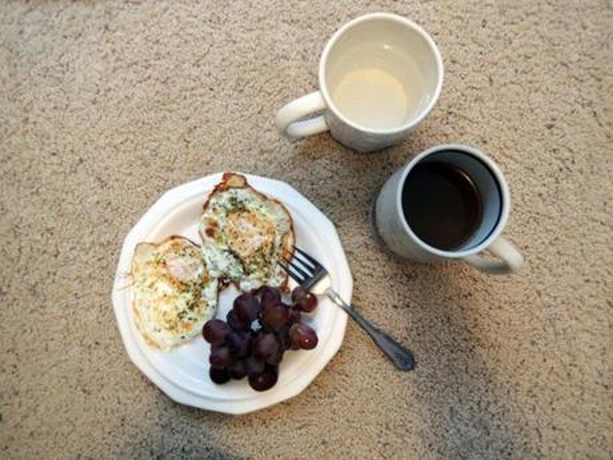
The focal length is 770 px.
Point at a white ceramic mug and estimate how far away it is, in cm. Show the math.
Location: (369, 84)
Edge pixels: (291, 138), (432, 40)
Size in the image = sqrt((432 - 291)^2 + (138 - 40)^2) = 172 px
Actual size ≈ 15.2 cm
Distance from the camera = focal length * actual size / size in the image = 770 * 15.2 / 172 = 68.0 cm
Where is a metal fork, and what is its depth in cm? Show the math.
Location: (323, 286)
Edge pixels: (284, 258), (413, 367)
Size in the image = sqrt((413 - 284)^2 + (367 - 258)^2) = 169 px
Actual size ≈ 15.3 cm
Distance from the camera = focal length * actual size / size in the image = 770 * 15.3 / 169 = 69.7 cm
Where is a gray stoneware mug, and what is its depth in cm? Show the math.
Location: (485, 223)
Edge pixels: (379, 195), (504, 226)
Size in the image = sqrt((504 - 379)^2 + (226 - 195)^2) = 129 px
Actual size ≈ 11.0 cm
Distance from the camera = focal length * actual size / size in the image = 770 * 11.0 / 129 = 65.7 cm
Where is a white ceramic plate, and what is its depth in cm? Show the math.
Location: (195, 355)
Edge pixels: (173, 398), (299, 195)
Size in the image = sqrt((299 - 173)^2 + (398 - 195)^2) = 239 px
Actual size ≈ 21.4 cm
Distance from the camera = focal length * actual size / size in the image = 770 * 21.4 / 239 = 68.9 cm
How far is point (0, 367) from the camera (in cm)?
75.4
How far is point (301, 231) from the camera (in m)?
0.70
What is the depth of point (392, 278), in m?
0.75
